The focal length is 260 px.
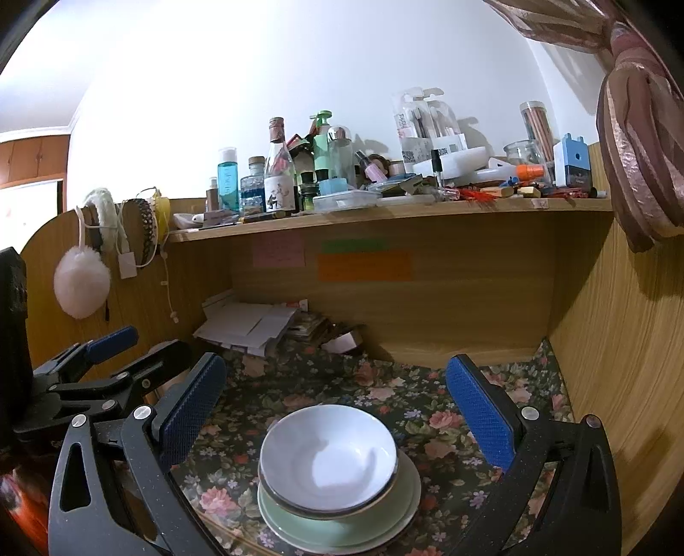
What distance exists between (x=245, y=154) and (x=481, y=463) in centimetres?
79.3

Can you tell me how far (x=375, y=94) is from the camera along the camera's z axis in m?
0.452

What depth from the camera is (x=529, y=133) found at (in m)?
0.318

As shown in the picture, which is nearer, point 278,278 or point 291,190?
point 291,190

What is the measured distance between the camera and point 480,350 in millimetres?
499

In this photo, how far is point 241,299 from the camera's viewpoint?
69.1 cm

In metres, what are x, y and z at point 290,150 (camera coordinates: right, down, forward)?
(-0.087, -0.265, 0.474)

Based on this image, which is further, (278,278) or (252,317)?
(278,278)

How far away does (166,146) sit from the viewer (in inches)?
27.16

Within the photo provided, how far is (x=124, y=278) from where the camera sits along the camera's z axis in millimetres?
368

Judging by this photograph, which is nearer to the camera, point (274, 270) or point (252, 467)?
point (252, 467)

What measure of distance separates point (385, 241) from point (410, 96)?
0.296m

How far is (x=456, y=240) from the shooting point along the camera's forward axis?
468 mm

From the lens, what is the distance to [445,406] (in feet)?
1.331

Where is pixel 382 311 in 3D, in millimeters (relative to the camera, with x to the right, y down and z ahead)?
(103, 60, 560)

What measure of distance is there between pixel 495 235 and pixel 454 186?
190mm

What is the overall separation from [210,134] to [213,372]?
0.769m
